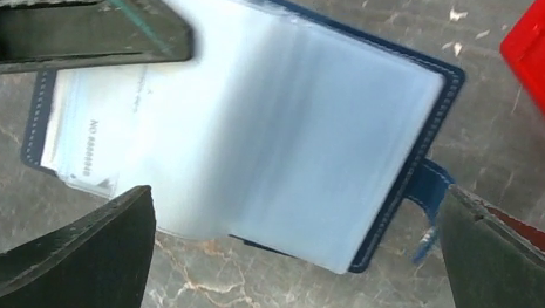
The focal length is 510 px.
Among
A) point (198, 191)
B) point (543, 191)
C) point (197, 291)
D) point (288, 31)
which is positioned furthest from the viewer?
point (197, 291)

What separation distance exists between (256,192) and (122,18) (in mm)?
83

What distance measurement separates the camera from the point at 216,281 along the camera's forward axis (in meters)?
0.315

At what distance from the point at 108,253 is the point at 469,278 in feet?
0.276

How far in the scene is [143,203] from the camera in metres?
0.139

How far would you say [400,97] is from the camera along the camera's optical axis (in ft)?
0.617

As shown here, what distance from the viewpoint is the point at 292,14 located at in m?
0.178

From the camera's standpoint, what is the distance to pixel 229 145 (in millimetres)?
195

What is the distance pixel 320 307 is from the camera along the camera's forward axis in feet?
0.930

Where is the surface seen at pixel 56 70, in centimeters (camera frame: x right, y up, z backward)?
(-7.8, 3.0, -18.6)

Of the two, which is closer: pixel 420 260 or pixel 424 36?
pixel 420 260

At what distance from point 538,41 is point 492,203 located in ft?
0.285

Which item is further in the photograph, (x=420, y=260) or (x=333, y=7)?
(x=333, y=7)

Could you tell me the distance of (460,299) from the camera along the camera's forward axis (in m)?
0.129

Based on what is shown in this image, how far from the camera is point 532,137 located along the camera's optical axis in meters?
0.269

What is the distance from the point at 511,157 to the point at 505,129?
17 mm

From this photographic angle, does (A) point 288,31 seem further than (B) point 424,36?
No

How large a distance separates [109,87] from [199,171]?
4.7 centimetres

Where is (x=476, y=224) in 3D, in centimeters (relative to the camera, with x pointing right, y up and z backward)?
(4.7, -1.6, -11.5)

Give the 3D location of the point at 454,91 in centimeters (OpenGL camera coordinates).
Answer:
(7.0, 2.4, -18.9)

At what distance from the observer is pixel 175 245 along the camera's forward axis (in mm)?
337

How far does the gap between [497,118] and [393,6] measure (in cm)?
10.8

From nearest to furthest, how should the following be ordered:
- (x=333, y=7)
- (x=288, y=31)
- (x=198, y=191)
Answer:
(x=288, y=31)
(x=198, y=191)
(x=333, y=7)
